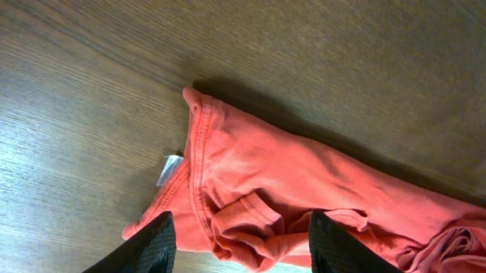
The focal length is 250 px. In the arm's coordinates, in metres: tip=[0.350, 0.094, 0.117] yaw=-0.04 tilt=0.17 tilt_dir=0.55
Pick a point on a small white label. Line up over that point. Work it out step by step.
Small white label: pixel (175, 160)
Spot straight below the gripper: (224, 134)
Offset right in the image ≈ -0.043 m
Offset up in the image ≈ -0.033 m
Image right, in the arm's axes = (cos(yaw), sin(yaw)) = (cos(-0.04), sin(-0.04)) = (0.999, -0.040)
Image up, in the arm's axes = (-sin(yaw), cos(yaw)) = (0.040, 0.999)
Move = offset right × image right + offset up × image up = -0.043 × (0.999, -0.040) + (-0.033) × (0.040, 0.999) = (-0.044, -0.031) m
Target = tip + move = (0.350, 0.094) + (-0.044, -0.031) = (0.306, 0.063) m
Length of the move = √((-0.044)² + (-0.031)²) = 0.054 m
Lined up before the move (within 0.02 m)? 0.054 ≥ 0.02, so no
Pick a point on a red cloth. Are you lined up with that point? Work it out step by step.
Red cloth: pixel (257, 174)
Spot straight below the gripper: (224, 134)
Offset right in the image ≈ 0.028 m
Offset up in the image ≈ -0.041 m
Image right, in the arm's axes = (cos(yaw), sin(yaw)) = (cos(-0.04), sin(-0.04)) = (0.999, -0.040)
Image up, in the arm's axes = (-sin(yaw), cos(yaw)) = (0.040, 0.999)
Move = offset right × image right + offset up × image up = 0.028 × (0.999, -0.040) + (-0.041) × (0.040, 0.999) = (0.026, -0.042) m
Target = tip + move = (0.350, 0.094) + (0.026, -0.042) = (0.376, 0.052) m
Length of the move = √(0.026² + (-0.042)²) = 0.049 m
Lined up (within 0.02 m)? 0.049 ≥ 0.02, so no
